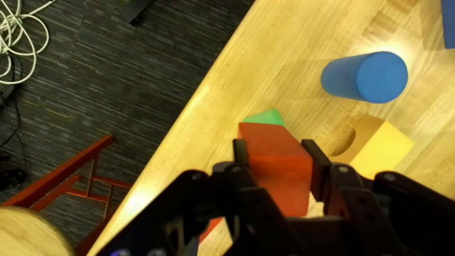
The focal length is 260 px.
Question: Suppose the left side of the image were blacked out. Would the blue cylinder at (365, 77) be hidden?
Answer: no

Question: Which side of the orange block at (280, 159), right or left as the camera sees it, would you poke so that it slides closer to the blue cylinder at (365, 77)?
Answer: left

